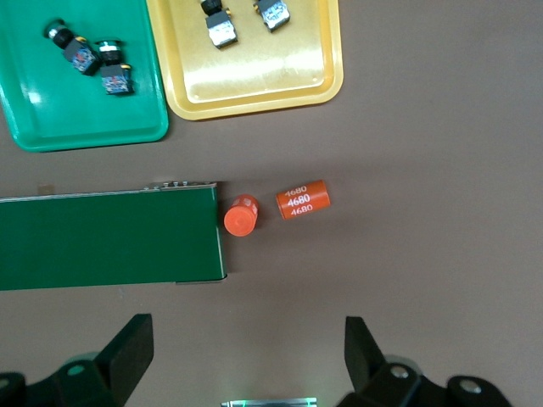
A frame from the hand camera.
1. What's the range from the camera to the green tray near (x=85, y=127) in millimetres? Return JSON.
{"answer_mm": 533}
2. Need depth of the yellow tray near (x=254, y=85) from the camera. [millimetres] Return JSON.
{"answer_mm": 511}
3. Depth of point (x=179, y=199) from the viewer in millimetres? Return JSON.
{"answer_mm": 491}
